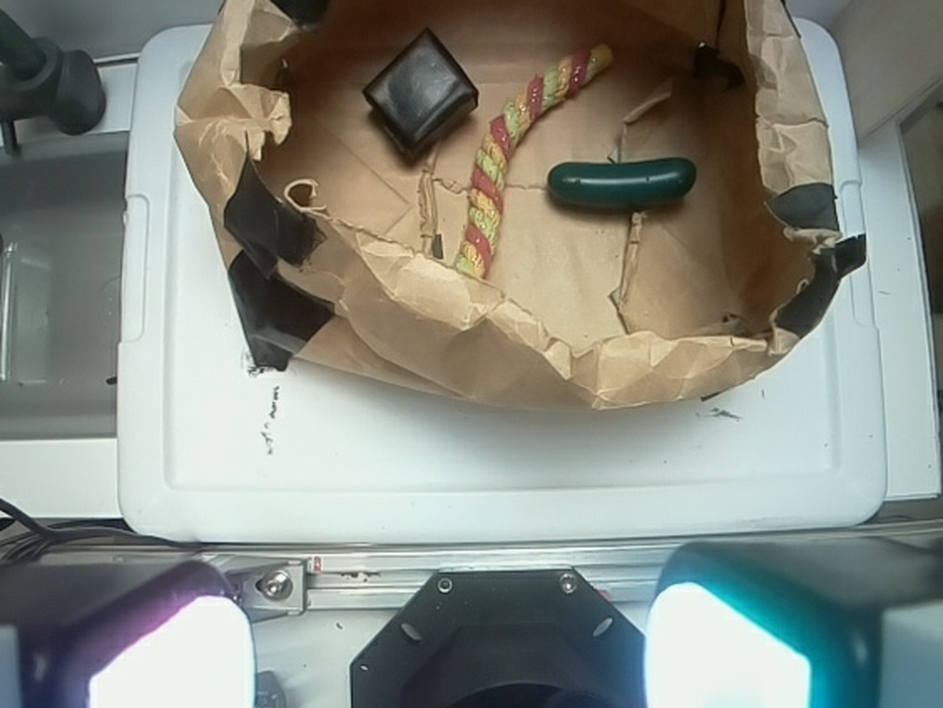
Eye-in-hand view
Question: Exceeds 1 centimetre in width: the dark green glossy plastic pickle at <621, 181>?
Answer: yes

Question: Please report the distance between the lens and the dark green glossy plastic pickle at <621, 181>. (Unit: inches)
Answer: Its depth is about 11.0 inches.

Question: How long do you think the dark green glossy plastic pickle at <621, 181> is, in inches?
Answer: About 3.0 inches.

